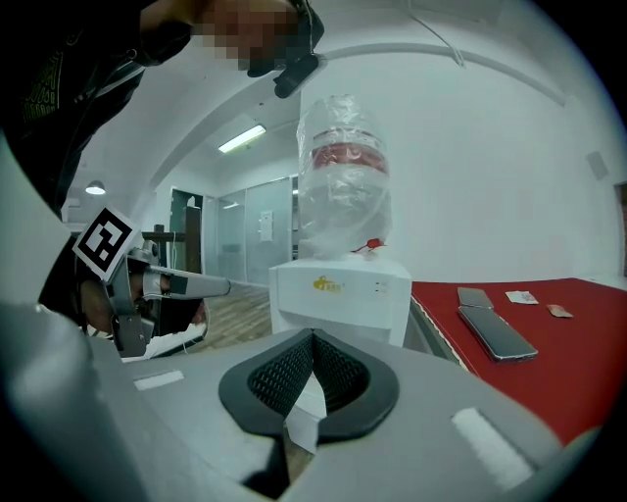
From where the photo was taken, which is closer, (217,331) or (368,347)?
(368,347)

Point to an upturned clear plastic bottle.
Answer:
[343,186]

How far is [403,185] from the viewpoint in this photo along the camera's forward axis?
0.469 metres

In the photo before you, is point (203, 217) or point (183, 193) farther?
point (203, 217)

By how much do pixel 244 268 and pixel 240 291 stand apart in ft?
2.270

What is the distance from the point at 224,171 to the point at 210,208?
1.102 m

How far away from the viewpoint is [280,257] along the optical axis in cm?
287.2

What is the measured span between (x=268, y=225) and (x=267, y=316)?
1856mm

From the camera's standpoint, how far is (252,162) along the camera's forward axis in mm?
3004

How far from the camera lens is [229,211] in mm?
3404

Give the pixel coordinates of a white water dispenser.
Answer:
(338, 290)

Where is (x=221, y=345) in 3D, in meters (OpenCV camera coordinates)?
(-0.845, 0.845, 1.097)

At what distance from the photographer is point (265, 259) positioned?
3.030 meters

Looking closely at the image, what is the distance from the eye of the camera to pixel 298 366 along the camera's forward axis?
8.5 cm

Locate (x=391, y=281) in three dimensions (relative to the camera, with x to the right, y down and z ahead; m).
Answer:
(0.122, 0.045, 0.215)

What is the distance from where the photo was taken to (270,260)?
297.2cm

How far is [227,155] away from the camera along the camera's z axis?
2950mm

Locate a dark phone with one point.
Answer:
(495, 335)

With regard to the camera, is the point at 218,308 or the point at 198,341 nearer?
the point at 198,341

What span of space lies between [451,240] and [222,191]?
14.864ft
